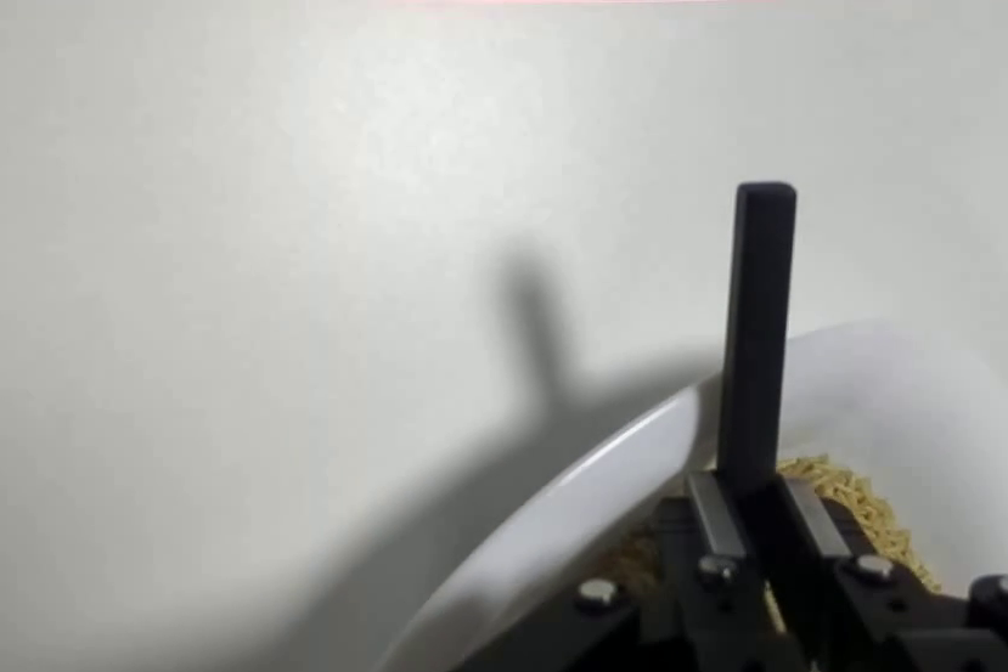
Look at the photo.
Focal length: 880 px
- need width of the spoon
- about 0.011 m
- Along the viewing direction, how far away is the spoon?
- about 0.155 m
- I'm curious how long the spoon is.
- about 0.055 m
